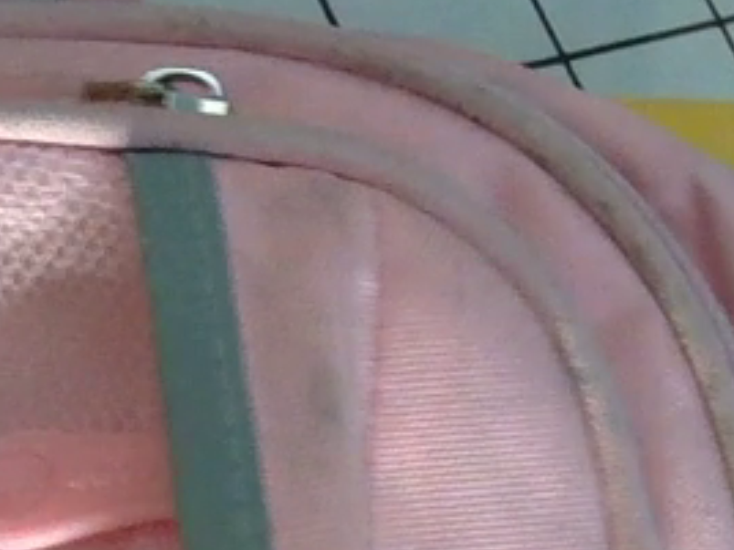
Operator: What's the z-distance of the spot at (x=464, y=529) from the camera in centimetres? Tell me briefly.
Robot: 13.0 cm or so.
Operator: Could you estimate how far the spot at (x=614, y=61) is from the camera in centimetres? Tell me briefly.
Robot: Maybe 49.0 cm.
Operator: Camera-to-spot at (x=565, y=537) range in centimetres? Tell me briefly.
Robot: Around 13.5 cm.
Operator: How far is the spot at (x=617, y=406) from where the picture was taken in centimetres? Tell me briefly.
Robot: The camera is 14.2 cm from the spot at (x=617, y=406).
Operator: Work out how far the spot at (x=694, y=534) is from the camera's viewpoint. Answer in centimetres. Tell me briefly.
Robot: 14.1 cm.
Operator: Depth estimate for the spot at (x=494, y=266), please. Answer in centimetres. Tell me briefly.
Robot: The spot at (x=494, y=266) sits about 14.2 cm away.
